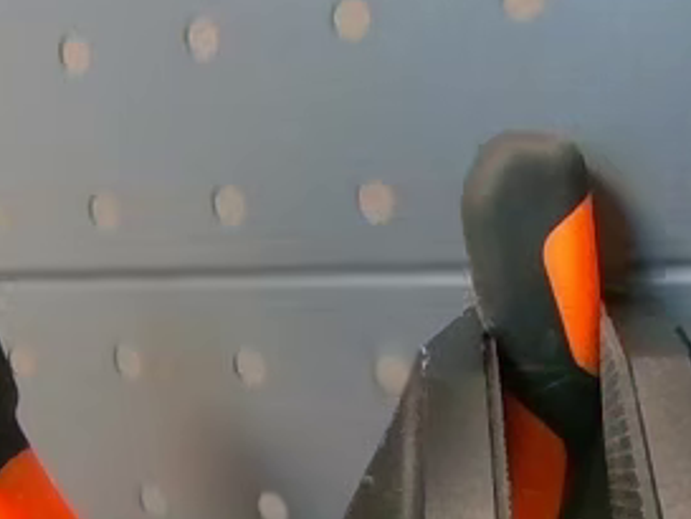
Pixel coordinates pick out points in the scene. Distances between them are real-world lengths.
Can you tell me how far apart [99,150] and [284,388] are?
0.152 feet

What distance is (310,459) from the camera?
0.499ft

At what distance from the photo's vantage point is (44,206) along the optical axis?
0.168 metres

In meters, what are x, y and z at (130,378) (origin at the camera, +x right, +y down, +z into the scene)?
(-0.034, 0.019, 0.167)

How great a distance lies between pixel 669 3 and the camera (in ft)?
0.366

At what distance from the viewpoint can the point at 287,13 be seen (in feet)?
0.452

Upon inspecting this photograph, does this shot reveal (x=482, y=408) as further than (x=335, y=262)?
No

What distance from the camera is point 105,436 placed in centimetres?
17.3

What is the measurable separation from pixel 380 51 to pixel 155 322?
0.192ft

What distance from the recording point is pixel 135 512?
0.568 feet

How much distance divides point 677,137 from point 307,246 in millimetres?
55

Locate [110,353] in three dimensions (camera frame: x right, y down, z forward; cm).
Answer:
(-3.7, 1.5, 16.8)

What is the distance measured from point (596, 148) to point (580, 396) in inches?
1.22

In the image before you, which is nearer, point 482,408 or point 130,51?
point 482,408

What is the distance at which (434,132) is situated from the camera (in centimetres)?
13.0

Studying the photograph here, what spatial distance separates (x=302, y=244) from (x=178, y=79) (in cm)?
3.0

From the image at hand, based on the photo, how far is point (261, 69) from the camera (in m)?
0.142

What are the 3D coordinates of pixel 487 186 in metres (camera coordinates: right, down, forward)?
(0.015, -0.007, 0.102)

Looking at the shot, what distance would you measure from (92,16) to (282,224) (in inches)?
1.69

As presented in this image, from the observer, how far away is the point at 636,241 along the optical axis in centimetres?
11.9
